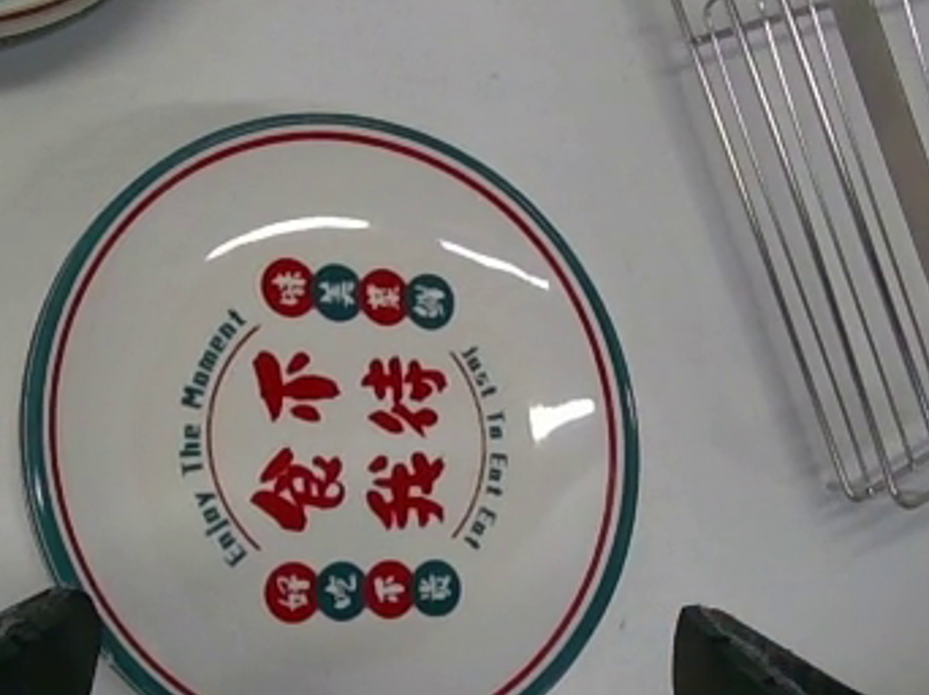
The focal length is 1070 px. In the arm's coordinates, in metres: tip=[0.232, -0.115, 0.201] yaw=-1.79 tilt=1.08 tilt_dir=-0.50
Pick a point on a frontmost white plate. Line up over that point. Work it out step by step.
Frontmost white plate: pixel (332, 446)
Where the gripper would land: (124, 629)
Error right in the picture ≈ 0.066 m
Error up in the picture ≈ 0.060 m
Picture right, in the arm's axes = (cos(yaw), sin(yaw)) = (cos(-1.79), sin(-1.79)) = (-0.217, -0.976)
Picture up, in the arm's axes = (-sin(yaw), cos(yaw)) = (0.976, -0.217)
Move = error right * picture right + error up * picture up = 0.066 * (-0.217, -0.976) + 0.060 * (0.976, -0.217) = (0.044, -0.077) m
Target = tip + move = (0.232, -0.115) + (0.044, -0.077) = (0.276, -0.192) m
Length of the move = sqrt(0.044^2 + (-0.077)^2) = 0.089 m
Lined up before the move (within 0.02 m)? 0.089 >= 0.02, so no
